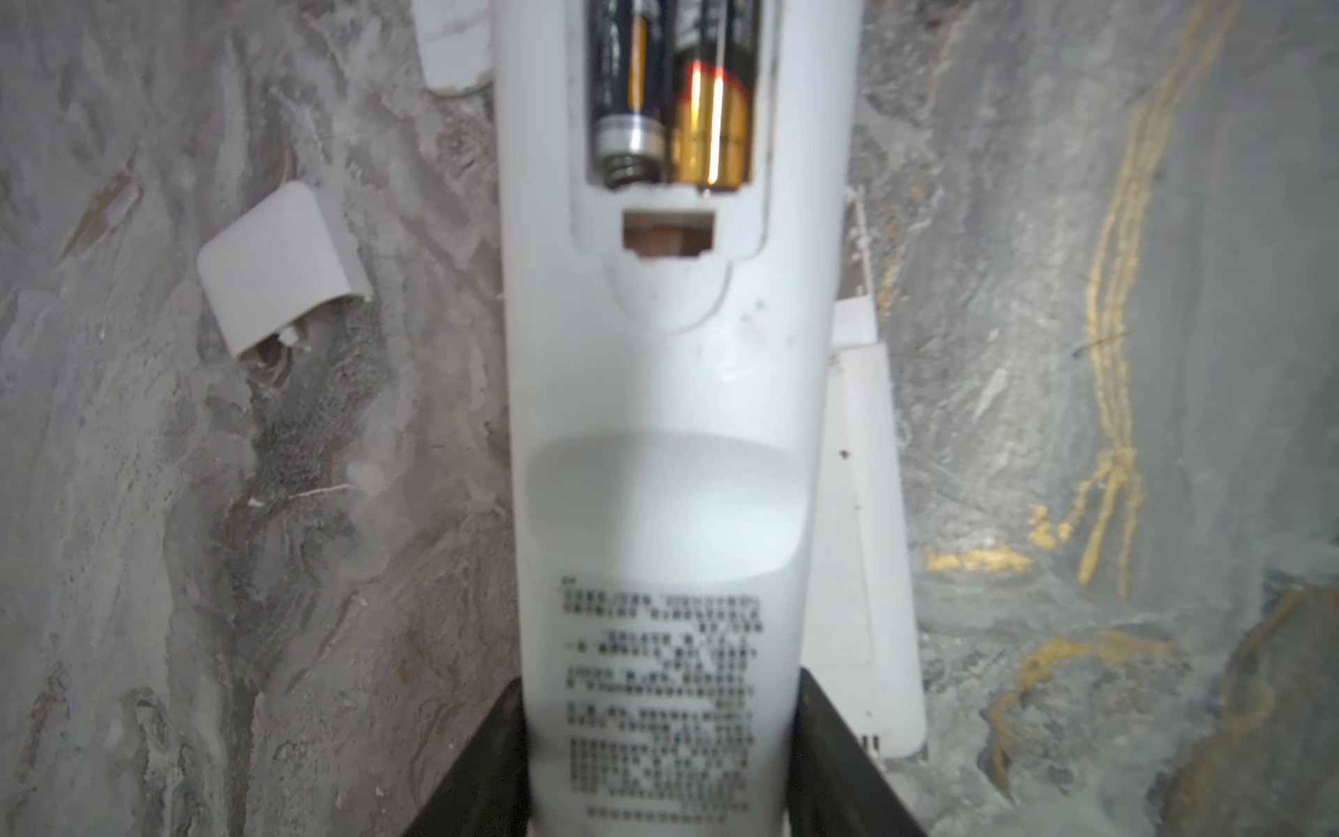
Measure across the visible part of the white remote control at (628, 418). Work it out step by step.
Actual size ≈ 4.6 cm
Edges: (510, 418), (823, 418)
Size in the image = 823 - 510 = 313 px
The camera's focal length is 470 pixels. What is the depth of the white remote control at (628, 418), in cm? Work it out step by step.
Depth = focal length · actual size / size in the image = 470 · 4.6 / 313 = 6.9 cm
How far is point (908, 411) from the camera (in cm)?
11.5
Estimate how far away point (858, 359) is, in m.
0.101
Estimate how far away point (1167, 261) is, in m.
0.100
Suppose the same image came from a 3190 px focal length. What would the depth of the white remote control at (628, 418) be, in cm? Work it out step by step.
Depth = focal length · actual size / size in the image = 3190 · 4.6 / 313 = 46.9 cm
